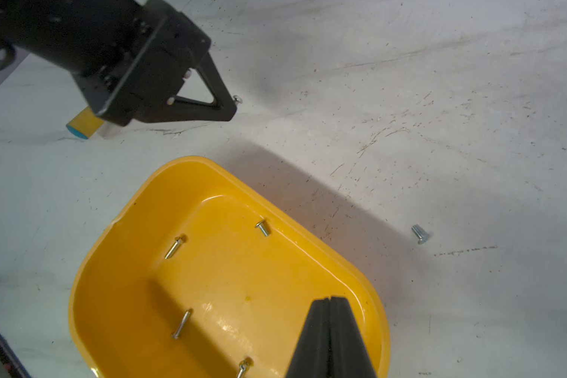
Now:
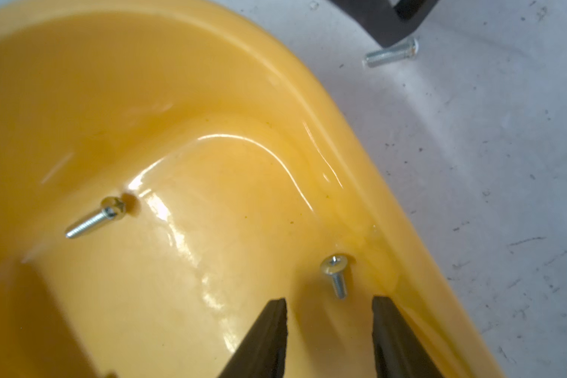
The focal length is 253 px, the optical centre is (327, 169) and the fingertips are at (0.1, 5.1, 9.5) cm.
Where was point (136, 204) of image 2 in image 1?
[186, 237]
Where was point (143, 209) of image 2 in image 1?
[189, 238]
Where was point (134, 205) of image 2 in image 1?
[186, 238]
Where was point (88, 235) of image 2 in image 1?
[173, 255]
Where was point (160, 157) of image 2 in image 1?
[189, 216]
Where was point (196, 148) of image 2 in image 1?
[201, 206]
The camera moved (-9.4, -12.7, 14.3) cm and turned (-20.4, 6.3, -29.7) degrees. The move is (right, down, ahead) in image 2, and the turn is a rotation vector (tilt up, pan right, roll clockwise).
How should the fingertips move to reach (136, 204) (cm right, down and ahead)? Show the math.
Same point in image 1: (186, 237)
Lens distortion: small, but non-square pixels can throw off triangulation
Depth: about 10.6 cm
Right of the camera: about -8.0 cm
Down from the camera: about 1.3 cm
Offset = (right, down, depth) - fingertips = (-8.0, 1.3, 10.6) - (0.1, 5.1, 9.5) = (-8.1, -3.8, 1.1) cm
Between the fingers? no
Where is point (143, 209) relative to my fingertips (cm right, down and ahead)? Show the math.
Same point in image 1: (189, 238)
Lens distortion: small
Without the rotation = (189, 238) rotated by (20.4, -6.3, 29.7) degrees = (154, 60)
Disparity in y = 60 - 209 = -149 px
Pixels from centre = 60 - 169 = -109 px
Depth = (focal length * move down - pixels from centre * move ahead) / disparity = (253 * (-12.7) - (-109) * 14.3) / (-149) = (-3213.1 - (-1558.7)) / (-149) = -1654.4 / (-149) = 11.1 cm
Right of the camera: about -8.1 cm
Down from the camera: about 1.6 cm
Offset = (right, down, depth) - fingertips = (-8.1, 1.6, 11.1) - (0.1, 5.1, 9.5) = (-8.2, -3.5, 1.6) cm
Between the fingers? no
